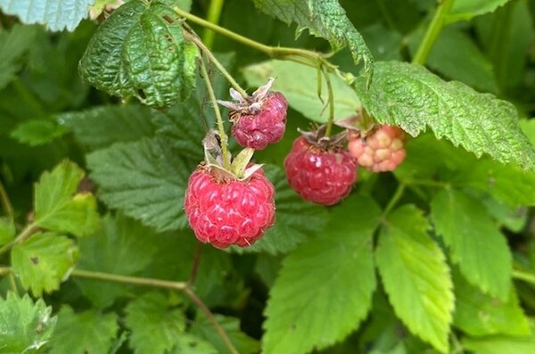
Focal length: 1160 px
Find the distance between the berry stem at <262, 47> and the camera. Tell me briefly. Maybe 247 mm.
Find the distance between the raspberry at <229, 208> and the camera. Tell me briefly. Maybe 228 mm.
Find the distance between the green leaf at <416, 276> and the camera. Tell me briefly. Maybe 293 mm.
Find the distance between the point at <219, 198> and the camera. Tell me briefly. Maybe 229 mm.
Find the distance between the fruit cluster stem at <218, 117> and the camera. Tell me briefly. Maybe 224 mm.
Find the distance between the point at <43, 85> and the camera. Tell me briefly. Maybe 355 mm.
